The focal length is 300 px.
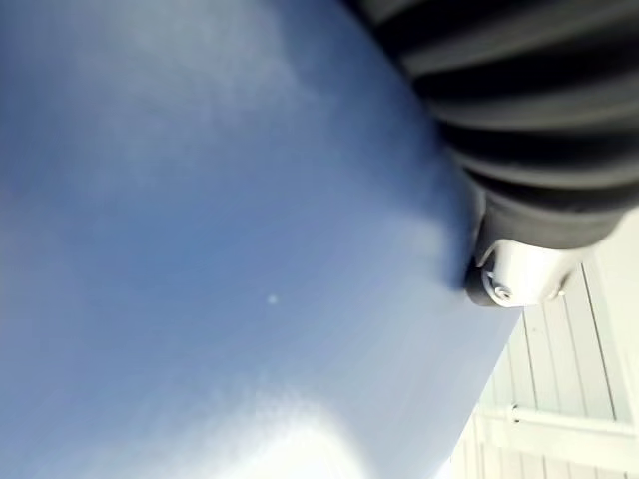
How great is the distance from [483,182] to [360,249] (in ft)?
0.116

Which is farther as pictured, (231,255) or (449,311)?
(449,311)

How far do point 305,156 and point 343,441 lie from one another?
0.301 ft

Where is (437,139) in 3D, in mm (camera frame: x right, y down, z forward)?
(28, -28, 79)

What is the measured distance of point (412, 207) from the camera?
9.9 centimetres

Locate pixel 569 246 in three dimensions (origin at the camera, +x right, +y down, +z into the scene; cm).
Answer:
(6.7, -0.1, 8.5)

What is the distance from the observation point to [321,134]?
60mm

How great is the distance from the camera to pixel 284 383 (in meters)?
0.074

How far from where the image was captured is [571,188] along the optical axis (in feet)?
0.205

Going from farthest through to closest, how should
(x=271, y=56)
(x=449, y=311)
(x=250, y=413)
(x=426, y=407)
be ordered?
(x=426, y=407)
(x=449, y=311)
(x=250, y=413)
(x=271, y=56)

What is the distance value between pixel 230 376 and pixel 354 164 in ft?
0.177

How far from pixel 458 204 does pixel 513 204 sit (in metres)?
0.030

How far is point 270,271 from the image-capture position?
66mm

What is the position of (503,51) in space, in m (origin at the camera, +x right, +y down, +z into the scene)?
(0.028, -0.031, 0.048)

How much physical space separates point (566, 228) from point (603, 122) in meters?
0.037

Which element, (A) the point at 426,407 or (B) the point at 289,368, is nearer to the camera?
(B) the point at 289,368

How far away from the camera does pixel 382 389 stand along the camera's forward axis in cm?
11.8

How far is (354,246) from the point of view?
0.081m

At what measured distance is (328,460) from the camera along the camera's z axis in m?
0.103

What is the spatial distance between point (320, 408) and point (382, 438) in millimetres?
67

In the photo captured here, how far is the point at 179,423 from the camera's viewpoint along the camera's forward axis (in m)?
0.061

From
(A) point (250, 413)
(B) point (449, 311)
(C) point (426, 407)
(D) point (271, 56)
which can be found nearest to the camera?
(D) point (271, 56)

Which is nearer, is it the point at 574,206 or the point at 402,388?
the point at 574,206
